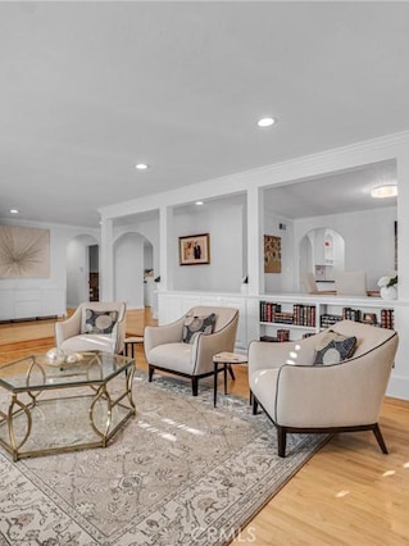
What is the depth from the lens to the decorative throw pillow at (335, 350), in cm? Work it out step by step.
Edges: (315, 351), (355, 351)
Physical size across the line of sight ≈ 28.4 cm
Size in pixels = 355 − 315 = 40 px
Focal length ≈ 360 px
Depth = focal length × physical size / size in pixels = 360 × 28.4 / 40 = 255.6 cm
